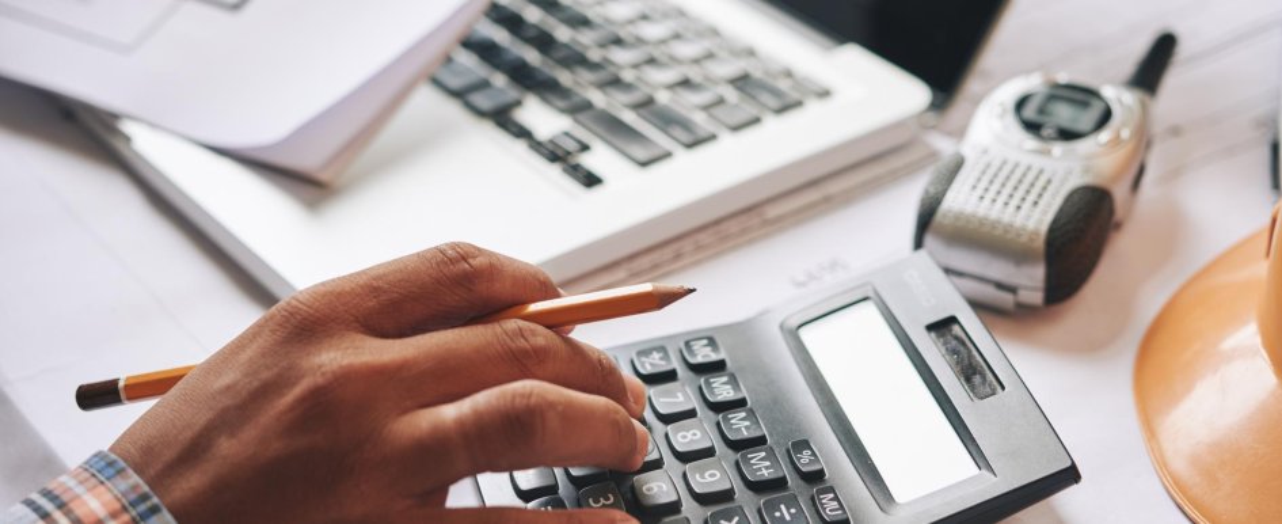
**Estimate the distance that separates the dark gray key @ [622, 136] and the pencil held in hand @ [527, 311]. A rough figure will do.**
~6 in

**What's the range from the camera to the dark gray key @ [622, 136]? A rough figure will do.**
~22 in

**How far does the camera sit from the point at [144, 167]? A rough figure will do.**
~23 in

